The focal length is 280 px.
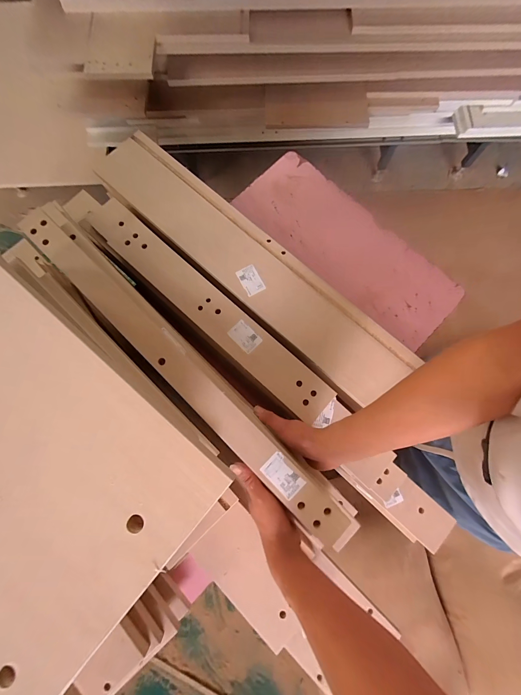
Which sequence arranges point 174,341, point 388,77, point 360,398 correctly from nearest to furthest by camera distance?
point 174,341, point 360,398, point 388,77

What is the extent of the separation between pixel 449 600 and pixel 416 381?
3.498 ft

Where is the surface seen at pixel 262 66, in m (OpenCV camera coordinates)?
(0.005, -0.932, 0.924)

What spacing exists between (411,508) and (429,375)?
1.171 feet

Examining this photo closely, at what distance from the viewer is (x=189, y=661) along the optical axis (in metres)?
1.085

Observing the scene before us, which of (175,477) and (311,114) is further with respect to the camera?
(311,114)

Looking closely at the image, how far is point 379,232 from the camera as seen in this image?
731 mm

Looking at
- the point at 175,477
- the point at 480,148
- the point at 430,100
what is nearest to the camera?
the point at 175,477

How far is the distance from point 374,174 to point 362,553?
1738 mm

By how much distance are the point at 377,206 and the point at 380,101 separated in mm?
575

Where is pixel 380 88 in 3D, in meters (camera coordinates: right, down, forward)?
(0.421, -0.911, 0.980)

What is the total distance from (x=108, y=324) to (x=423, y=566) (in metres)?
1.213

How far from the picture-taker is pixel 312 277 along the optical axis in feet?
1.835

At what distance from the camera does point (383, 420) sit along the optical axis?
14.94 inches

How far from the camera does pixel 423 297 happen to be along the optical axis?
2.218 ft

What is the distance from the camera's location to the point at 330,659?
0.915 ft

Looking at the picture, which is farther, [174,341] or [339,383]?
[339,383]

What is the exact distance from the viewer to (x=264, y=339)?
1.741 feet

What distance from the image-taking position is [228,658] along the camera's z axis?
1084 millimetres

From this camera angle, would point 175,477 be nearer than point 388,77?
Yes

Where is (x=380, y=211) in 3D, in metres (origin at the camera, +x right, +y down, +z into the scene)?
(0.671, -0.760, 1.554)

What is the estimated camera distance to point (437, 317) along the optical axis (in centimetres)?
65.5

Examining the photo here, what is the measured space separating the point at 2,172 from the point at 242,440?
1.610 m
